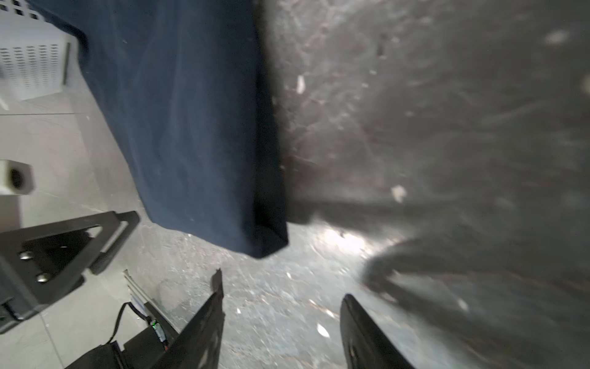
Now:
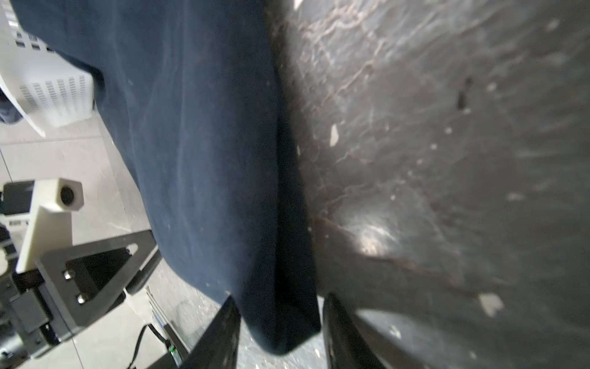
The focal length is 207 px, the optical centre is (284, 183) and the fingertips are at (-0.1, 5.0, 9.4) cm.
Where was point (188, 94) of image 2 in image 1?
[184, 47]
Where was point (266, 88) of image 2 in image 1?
[248, 43]
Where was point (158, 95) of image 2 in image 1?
[152, 52]
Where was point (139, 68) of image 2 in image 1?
[133, 27]
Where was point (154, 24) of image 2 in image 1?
out of view
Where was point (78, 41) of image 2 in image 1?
[67, 2]
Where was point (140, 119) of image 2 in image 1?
[133, 76]
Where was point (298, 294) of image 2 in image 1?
[271, 217]
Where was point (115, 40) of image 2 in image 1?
[110, 1]
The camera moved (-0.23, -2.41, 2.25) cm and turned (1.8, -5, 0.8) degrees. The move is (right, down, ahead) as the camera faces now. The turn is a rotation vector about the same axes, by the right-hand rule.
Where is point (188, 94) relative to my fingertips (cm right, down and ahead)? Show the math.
In image 1: (184, 47)
Lens distortion: small, but non-square pixels can throw off triangulation
Depth ~ 8.2 cm
Right of the camera ~ -3.8 cm
Down from the camera ~ -3.3 cm
From the fingertips = (right, down, depth) - fingertips = (-3.8, -3.3, 8.2) - (-0.1, 5.0, 9.4) = (-3.7, -8.3, -1.2) cm
Between the fingers? no
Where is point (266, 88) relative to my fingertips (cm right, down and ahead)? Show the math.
In image 1: (248, 43)
Lens distortion: small, but non-square pixels can throw off triangulation
Depth ~ 7.8 cm
Right of the camera ~ -0.6 cm
Down from the camera ~ -3.4 cm
From the fingertips = (right, down, depth) - fingertips = (-0.6, -3.4, 7.8) - (-0.1, 5.0, 9.4) = (-0.5, -8.4, -1.6) cm
Between the fingers? no
